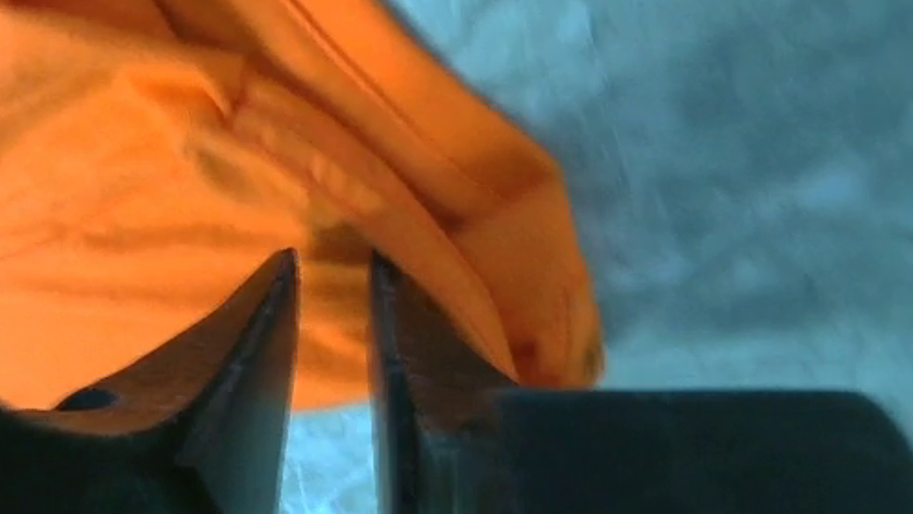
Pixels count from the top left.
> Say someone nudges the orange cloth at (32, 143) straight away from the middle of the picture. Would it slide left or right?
left
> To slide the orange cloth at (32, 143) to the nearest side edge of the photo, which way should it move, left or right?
left
